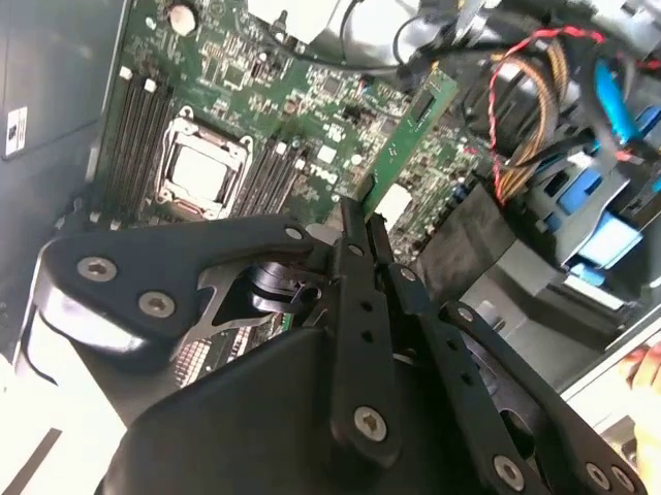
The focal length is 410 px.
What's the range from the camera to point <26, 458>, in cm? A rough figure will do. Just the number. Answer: 136
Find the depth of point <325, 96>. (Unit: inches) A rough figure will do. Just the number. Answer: 13
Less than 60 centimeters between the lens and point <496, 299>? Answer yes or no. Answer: Yes
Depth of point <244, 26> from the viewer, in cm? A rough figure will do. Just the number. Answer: 31
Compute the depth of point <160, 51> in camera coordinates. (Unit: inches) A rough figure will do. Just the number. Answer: 13
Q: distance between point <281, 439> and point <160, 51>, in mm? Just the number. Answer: 344
